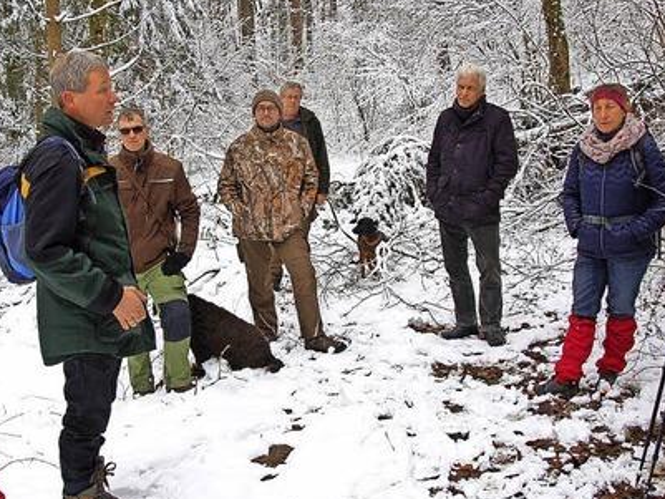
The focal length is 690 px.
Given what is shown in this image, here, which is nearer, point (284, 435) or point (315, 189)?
point (284, 435)

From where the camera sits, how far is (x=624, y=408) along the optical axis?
4.47 meters

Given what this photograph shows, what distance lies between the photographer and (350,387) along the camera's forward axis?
5.07 meters

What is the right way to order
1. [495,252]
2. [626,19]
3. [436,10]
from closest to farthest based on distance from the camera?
[495,252], [626,19], [436,10]

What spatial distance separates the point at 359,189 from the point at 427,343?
3.38 metres

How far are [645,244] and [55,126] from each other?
11.7ft

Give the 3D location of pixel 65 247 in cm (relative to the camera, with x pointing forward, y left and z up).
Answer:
(281, 110, 1)

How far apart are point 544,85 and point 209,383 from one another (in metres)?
5.71

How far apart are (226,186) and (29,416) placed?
2.28m

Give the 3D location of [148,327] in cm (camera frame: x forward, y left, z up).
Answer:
(329, 88, -37)

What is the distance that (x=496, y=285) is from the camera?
5785 mm

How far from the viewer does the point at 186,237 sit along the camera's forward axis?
16.1ft

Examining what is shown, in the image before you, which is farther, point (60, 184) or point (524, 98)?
point (524, 98)

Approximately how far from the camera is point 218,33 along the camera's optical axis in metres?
18.5

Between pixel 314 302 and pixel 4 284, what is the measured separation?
5789 millimetres

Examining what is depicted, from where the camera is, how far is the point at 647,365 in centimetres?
504

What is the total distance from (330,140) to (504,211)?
11.4m

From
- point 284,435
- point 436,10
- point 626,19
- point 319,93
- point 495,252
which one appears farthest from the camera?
point 319,93

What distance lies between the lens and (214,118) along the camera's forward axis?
588 inches

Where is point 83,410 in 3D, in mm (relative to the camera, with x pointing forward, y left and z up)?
(3106, 1122, -723)

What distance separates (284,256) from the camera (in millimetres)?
5744

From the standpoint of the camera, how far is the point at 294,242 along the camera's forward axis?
224 inches

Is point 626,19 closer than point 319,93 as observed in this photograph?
Yes
